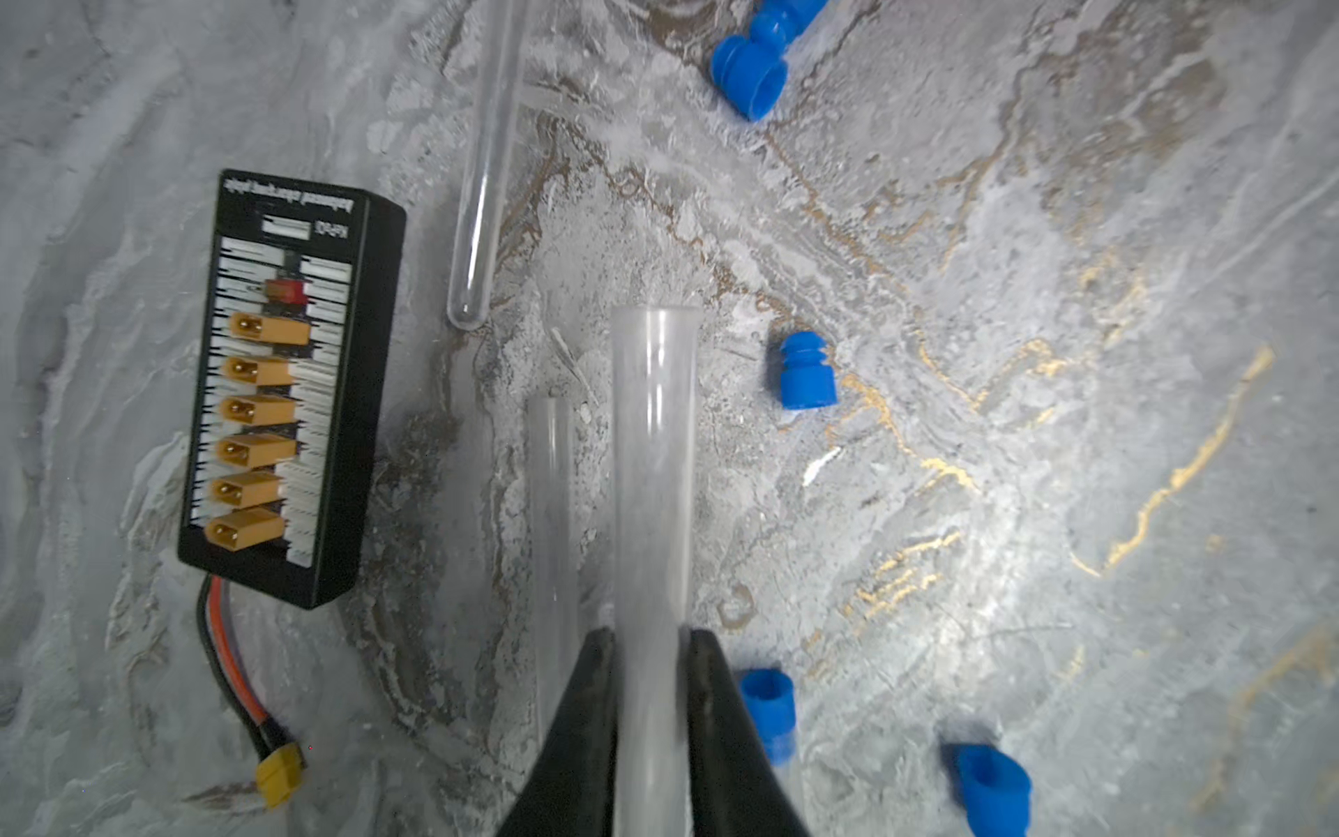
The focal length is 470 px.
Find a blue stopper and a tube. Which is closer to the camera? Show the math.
Blue stopper: at (806, 376), depth ≈ 13.2 cm
Tube: at (471, 222), depth ≈ 17.0 cm
Compare the depths: 13.2 < 17.0
Closer: blue stopper
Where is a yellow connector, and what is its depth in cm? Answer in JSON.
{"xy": [253, 326], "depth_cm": 16.2}
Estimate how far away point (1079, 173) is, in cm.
12.8
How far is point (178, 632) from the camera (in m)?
0.210
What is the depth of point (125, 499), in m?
0.216
